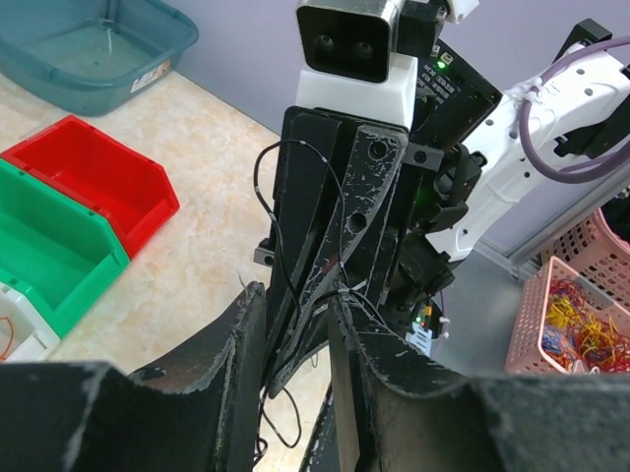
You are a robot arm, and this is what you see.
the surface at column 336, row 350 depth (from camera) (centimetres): 13.3
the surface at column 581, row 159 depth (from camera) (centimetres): 49.8
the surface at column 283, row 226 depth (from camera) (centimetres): 19.3
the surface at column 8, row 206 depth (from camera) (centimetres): 48.4
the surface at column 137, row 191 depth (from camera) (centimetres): 57.9
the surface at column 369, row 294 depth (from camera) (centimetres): 22.7
